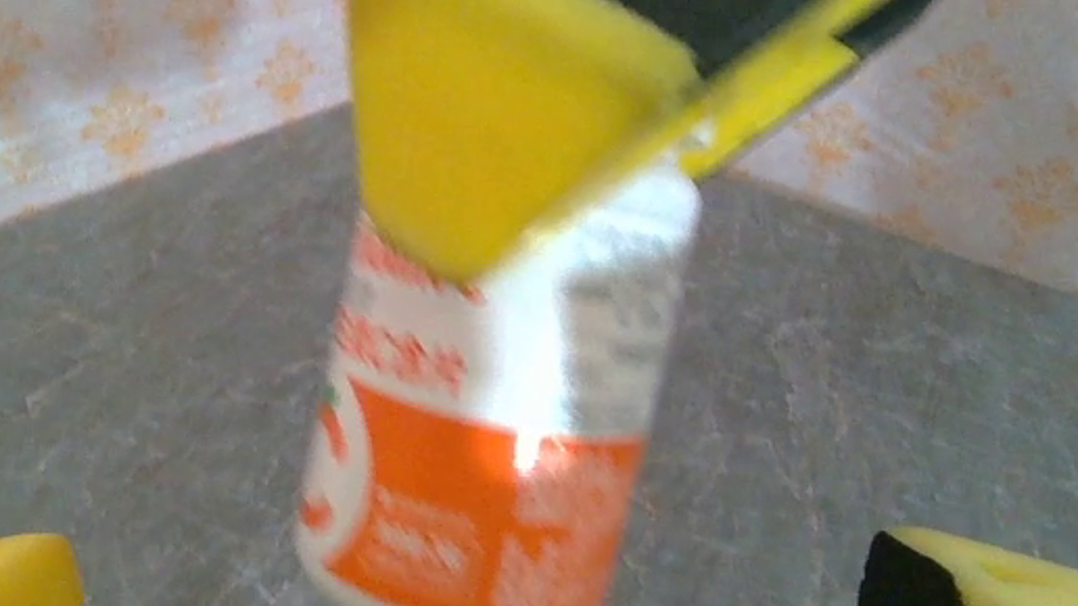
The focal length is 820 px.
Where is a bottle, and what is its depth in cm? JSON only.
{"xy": [489, 408], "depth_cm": 9.2}
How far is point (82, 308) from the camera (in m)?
0.421
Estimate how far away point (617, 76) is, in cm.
6.7
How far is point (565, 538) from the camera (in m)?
0.097
